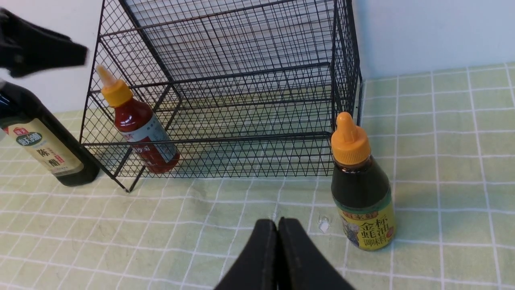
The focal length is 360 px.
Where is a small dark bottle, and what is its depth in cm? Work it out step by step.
Location: (360, 185)
Opposite edges: (331, 190), (384, 172)
Span in the image = √((384 − 331)² + (190 − 172)²) = 56 px
True span ≈ 5.0 cm
Distance = focal length × true span / span in the image = 360 × 5.0 / 56 = 32.1 cm
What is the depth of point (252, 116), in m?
0.605
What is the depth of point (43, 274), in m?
0.514
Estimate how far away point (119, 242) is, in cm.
51.1
